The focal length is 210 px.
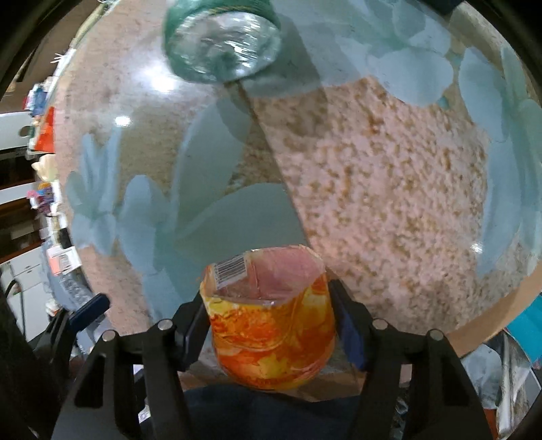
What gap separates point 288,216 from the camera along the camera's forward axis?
0.127 m

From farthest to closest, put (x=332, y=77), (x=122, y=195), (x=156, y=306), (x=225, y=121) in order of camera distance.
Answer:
(x=156, y=306) → (x=122, y=195) → (x=225, y=121) → (x=332, y=77)

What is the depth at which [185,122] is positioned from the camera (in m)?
0.125

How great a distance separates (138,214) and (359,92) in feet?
0.633

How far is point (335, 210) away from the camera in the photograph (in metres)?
0.120

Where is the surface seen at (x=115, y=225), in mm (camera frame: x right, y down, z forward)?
(-162, -5, 168)

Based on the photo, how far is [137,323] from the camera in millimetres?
205

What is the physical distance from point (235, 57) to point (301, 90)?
44 mm

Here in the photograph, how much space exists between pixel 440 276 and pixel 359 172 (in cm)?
9.8

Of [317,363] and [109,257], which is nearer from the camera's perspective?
[317,363]

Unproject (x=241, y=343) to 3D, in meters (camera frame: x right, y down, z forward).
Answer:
(-0.013, 0.046, 0.075)

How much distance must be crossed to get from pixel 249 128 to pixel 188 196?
0.064 meters

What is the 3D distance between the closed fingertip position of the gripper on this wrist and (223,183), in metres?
0.074

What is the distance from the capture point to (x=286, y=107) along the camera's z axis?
11.0 centimetres

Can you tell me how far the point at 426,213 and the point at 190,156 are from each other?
163mm

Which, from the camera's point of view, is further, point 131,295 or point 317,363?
point 131,295

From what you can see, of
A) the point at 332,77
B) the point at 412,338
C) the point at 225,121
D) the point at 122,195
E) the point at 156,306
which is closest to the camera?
the point at 412,338

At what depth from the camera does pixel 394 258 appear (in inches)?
4.64

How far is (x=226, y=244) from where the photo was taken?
0.142m

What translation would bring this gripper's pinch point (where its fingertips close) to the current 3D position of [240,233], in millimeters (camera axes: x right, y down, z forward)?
(-23, -34, 8)

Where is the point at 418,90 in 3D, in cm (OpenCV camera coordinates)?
(9.4, -9.0, 8.5)

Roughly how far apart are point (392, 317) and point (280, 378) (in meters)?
0.101

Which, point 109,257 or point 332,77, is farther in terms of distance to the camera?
point 109,257

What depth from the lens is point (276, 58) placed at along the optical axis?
0.330 ft

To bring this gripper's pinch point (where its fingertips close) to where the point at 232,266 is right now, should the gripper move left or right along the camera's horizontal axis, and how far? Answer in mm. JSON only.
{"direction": "left", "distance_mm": 21}

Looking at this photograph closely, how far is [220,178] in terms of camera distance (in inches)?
5.14

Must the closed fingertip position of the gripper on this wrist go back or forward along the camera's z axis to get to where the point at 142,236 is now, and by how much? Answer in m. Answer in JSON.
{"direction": "forward", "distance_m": 0.032}
